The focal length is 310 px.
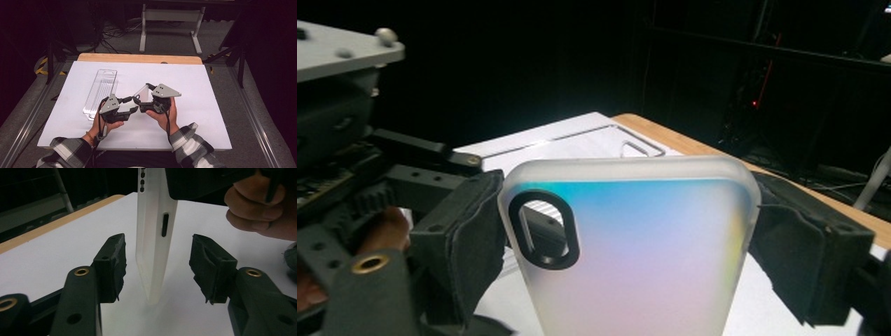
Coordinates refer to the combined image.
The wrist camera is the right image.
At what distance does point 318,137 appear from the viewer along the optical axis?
125 millimetres

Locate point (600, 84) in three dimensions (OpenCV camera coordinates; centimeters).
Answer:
(3.1, -36.9, 135.3)

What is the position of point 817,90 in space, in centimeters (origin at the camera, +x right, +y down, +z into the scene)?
(101.1, -35.0, 136.3)

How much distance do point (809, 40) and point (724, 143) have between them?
0.589 meters

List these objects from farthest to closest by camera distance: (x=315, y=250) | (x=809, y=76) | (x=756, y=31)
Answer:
1. (x=756, y=31)
2. (x=809, y=76)
3. (x=315, y=250)

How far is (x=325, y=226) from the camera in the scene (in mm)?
122

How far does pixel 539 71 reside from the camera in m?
1.124

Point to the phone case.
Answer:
[633, 245]

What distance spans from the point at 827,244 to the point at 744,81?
5.916 ft

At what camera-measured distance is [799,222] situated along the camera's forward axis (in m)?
0.070

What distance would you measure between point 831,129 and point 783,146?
0.249m

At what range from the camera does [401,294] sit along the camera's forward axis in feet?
0.167

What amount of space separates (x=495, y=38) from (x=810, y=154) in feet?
4.736

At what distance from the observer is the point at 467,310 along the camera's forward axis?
0.070 m

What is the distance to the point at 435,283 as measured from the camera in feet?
0.213

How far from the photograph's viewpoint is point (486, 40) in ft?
3.120

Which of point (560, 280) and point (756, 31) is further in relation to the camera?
point (756, 31)

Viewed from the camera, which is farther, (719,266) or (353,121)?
(353,121)
